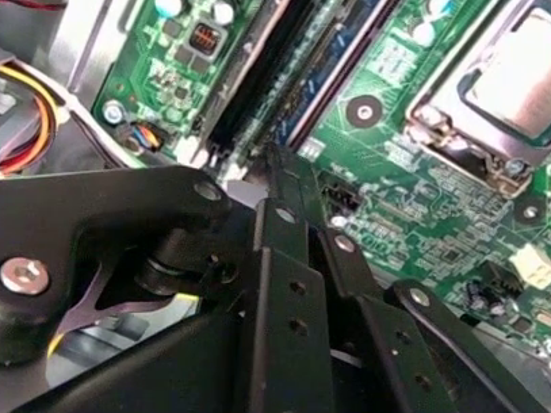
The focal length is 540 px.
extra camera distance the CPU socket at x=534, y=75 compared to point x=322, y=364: 9 cm
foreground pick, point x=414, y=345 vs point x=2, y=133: point x=414, y=345
